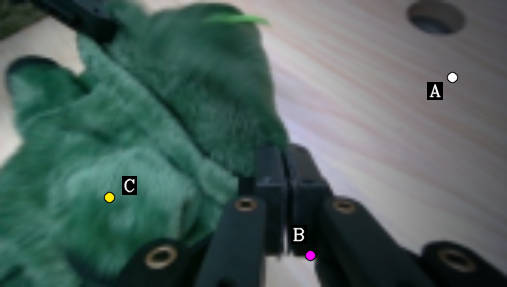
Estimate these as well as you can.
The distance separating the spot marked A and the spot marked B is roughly 20.8 centimetres.
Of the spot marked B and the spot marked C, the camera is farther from the spot marked C.
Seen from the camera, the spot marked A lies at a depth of 20.4 centimetres.
